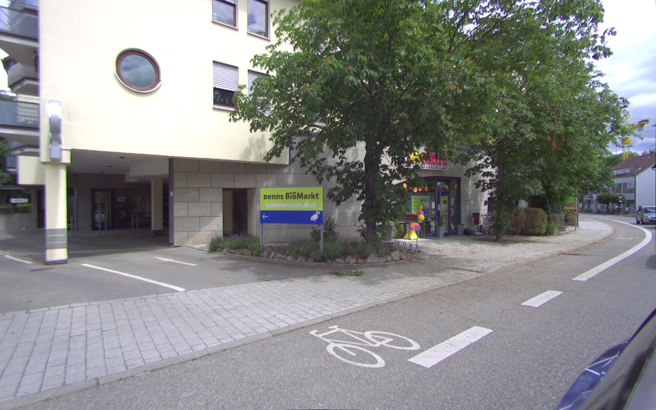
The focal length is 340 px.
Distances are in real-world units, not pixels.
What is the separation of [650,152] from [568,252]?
84.3m

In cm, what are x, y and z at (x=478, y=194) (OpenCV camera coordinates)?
(838, -34, 1833)

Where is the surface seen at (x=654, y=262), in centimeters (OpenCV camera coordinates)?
(883, 157, 907)

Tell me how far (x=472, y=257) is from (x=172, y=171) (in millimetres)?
10368

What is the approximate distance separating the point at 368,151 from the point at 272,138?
3039mm

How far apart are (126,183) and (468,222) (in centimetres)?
1929

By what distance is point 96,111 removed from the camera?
9.27 meters

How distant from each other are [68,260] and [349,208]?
9.45 metres

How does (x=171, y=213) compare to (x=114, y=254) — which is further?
(x=171, y=213)

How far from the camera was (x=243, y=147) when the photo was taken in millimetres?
11888

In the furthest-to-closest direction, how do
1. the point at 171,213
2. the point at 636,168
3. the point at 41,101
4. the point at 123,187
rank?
the point at 636,168 > the point at 123,187 > the point at 171,213 > the point at 41,101

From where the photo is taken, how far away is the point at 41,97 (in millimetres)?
8502

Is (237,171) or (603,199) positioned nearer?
(237,171)

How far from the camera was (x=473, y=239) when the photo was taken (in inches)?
596

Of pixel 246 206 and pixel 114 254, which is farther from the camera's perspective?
pixel 246 206

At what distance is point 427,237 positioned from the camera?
15.6 m

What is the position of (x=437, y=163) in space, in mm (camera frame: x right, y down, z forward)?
(5359, -1686, 16009)

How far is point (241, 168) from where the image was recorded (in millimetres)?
12506

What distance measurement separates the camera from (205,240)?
40.0 feet

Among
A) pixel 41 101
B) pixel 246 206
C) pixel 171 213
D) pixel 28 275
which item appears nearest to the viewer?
pixel 28 275

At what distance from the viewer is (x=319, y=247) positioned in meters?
9.48

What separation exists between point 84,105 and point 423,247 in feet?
37.1

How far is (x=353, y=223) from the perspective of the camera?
46.1 feet
